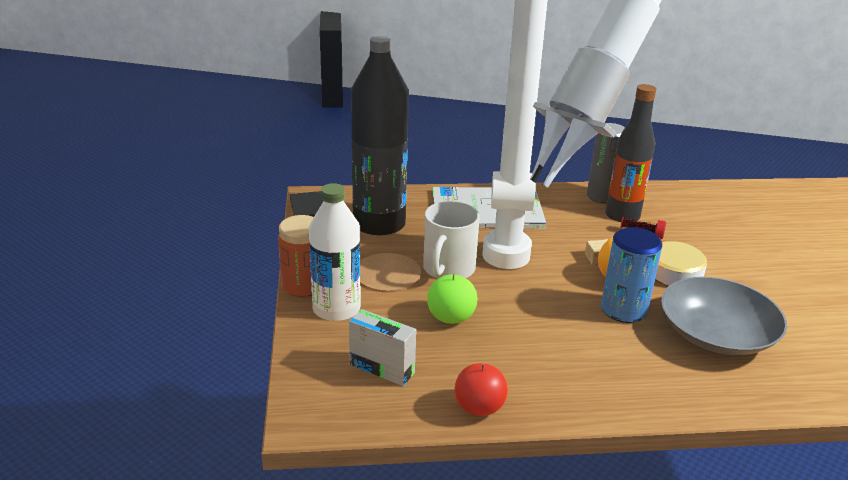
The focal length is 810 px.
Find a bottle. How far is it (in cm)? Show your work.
Location: (379, 142)
Edge pixels: (380, 36), (380, 234)
Span in pixels = 234 - 36 = 198 px
Actual span ~ 31.6 cm
Distance from the camera = focal length * actual span / span in pixels = 810 * 31.6 / 198 = 129.3 cm
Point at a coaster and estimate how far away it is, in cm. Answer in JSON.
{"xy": [389, 272], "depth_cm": 121.4}
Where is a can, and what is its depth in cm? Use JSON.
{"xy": [603, 165], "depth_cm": 138.7}
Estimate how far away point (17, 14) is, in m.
4.590
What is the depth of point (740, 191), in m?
1.484
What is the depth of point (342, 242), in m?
1.052
